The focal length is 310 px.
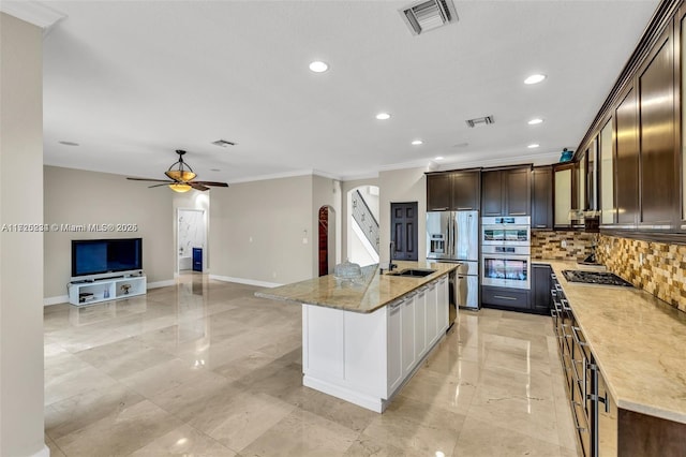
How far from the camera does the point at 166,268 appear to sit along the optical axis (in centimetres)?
801

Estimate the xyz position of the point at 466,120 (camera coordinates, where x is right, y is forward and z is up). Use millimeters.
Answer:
(1462, 3715, 1272)

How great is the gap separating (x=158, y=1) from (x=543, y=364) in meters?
4.48

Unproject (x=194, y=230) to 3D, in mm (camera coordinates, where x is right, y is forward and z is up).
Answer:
(-5166, 10945, -56)

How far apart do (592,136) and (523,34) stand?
2.41 metres

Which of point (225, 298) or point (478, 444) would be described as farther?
point (225, 298)

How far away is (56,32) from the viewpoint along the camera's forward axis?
2.02m

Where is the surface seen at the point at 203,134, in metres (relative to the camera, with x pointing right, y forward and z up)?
(-1.88, 4.23, 1.26)

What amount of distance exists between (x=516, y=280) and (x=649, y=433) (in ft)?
15.0

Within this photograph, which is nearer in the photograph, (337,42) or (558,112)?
(337,42)

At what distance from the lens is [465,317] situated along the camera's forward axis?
513 cm

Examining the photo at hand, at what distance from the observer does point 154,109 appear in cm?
332

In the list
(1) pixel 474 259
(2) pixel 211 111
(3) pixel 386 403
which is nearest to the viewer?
(3) pixel 386 403

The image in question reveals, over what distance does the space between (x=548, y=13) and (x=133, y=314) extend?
6.59 meters

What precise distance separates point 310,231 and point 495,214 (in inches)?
149

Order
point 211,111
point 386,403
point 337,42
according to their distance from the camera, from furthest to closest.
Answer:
point 211,111 > point 386,403 > point 337,42

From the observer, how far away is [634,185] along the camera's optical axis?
7.00ft

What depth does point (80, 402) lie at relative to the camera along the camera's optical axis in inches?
105

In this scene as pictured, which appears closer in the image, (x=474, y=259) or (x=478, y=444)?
(x=478, y=444)

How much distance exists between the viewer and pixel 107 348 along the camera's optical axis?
3.92 meters

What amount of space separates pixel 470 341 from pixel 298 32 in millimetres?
3873

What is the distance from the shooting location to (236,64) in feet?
7.93

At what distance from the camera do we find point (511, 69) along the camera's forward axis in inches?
98.1
